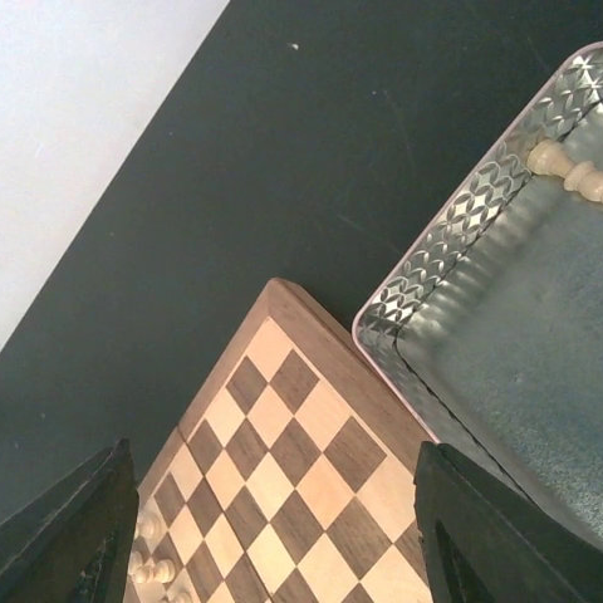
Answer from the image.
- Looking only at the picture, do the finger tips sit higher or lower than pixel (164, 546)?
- higher
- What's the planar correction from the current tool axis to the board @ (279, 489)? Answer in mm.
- right by 6 mm, down by 163 mm
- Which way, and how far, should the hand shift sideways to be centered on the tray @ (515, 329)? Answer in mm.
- right by 121 mm
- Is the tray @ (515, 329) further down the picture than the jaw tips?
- no
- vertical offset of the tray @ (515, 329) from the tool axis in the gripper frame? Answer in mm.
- down by 47 mm
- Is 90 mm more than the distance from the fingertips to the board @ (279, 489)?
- no
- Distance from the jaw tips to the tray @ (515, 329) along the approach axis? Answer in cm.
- 14.4 cm
